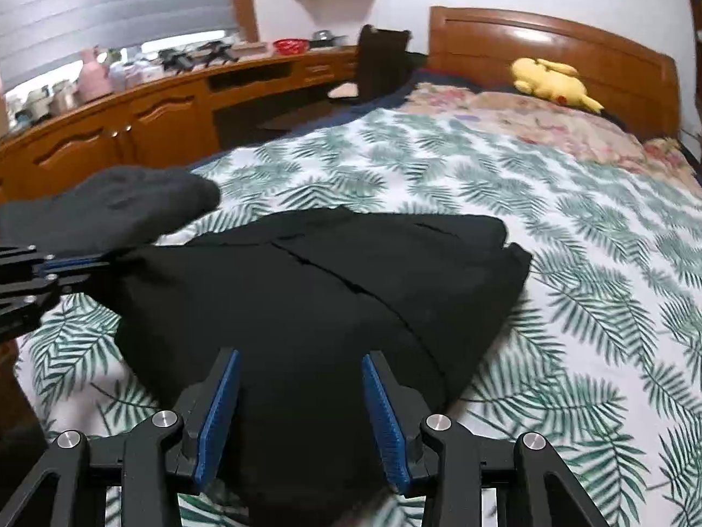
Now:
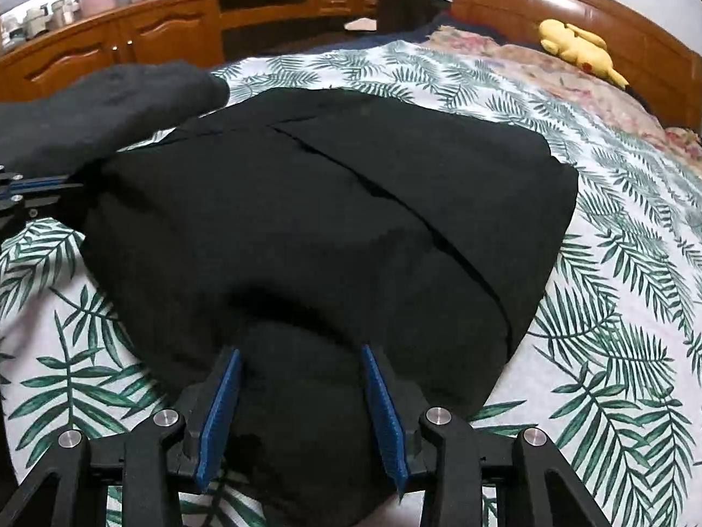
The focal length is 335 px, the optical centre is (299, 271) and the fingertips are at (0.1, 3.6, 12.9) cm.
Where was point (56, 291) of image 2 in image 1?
[95, 386]
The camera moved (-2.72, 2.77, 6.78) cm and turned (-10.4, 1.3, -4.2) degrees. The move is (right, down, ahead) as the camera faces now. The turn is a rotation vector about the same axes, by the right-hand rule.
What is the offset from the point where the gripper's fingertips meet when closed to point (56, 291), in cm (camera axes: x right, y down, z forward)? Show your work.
Match in image 1: (95, 386)
Lens distortion: significant, but it mostly cancels in the depth
Corrected for the turn = (95, 386) rotated by (10.4, -1.3, 4.2) degrees = (87, 308)
Shift in x = 87 − 56 = 31 px
Pixels from centre = 87 − 299 = -212 px
Depth = (focal length × move right − pixels from centre × move ahead) / shift = (335 × (-2.72) − (-212) × 6.78) / 31 = (-911.2 − (-1437.36)) / 31 = 526.16 / 31 = 17.0 cm
Right of the camera ≈ -15.4 cm
Down from the camera ≈ 1.3 cm
From the fingertips = (right, down, depth) − fingertips = (-15.4, 1.3, 17.0) − (0.1, 3.6, 12.9) = (-15.5, -2.3, 4.1) cm
Is that point where the fingertips would close? no
